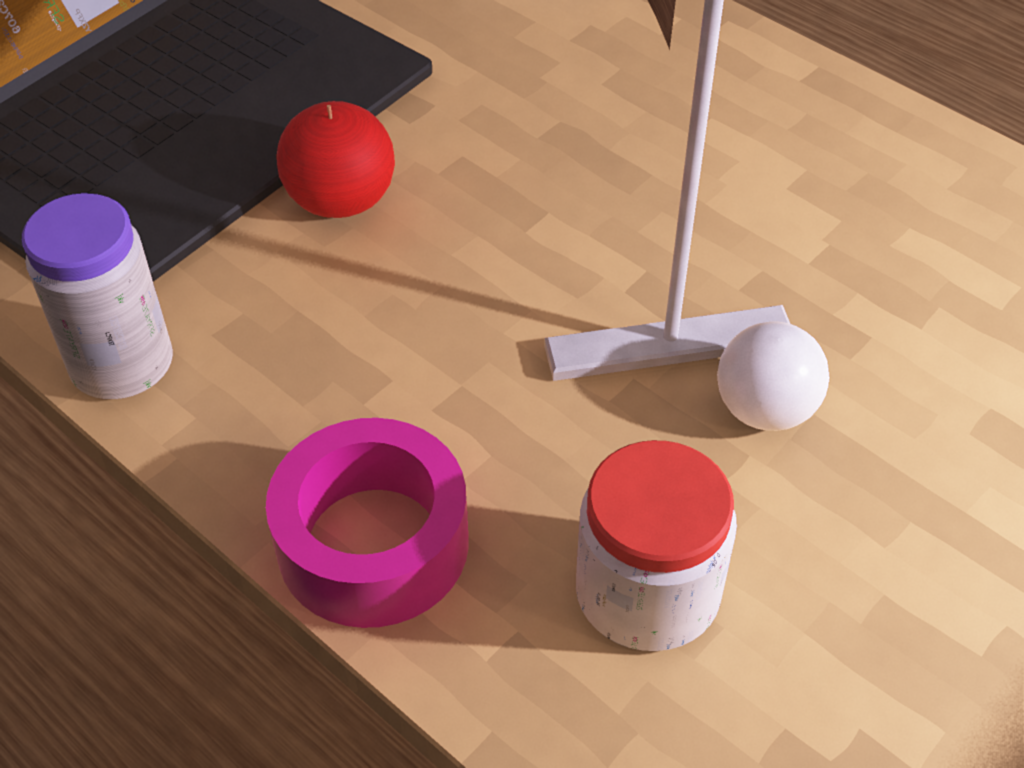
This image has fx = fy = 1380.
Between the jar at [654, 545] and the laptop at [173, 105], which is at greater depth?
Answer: The laptop.
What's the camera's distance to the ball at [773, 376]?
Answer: 81.2 centimetres.
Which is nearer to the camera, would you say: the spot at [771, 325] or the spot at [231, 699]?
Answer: The spot at [771, 325].
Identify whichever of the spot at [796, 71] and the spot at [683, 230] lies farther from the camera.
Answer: The spot at [796, 71].
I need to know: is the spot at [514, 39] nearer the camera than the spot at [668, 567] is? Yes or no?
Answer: No.
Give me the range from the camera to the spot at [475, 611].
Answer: 78.0 centimetres.
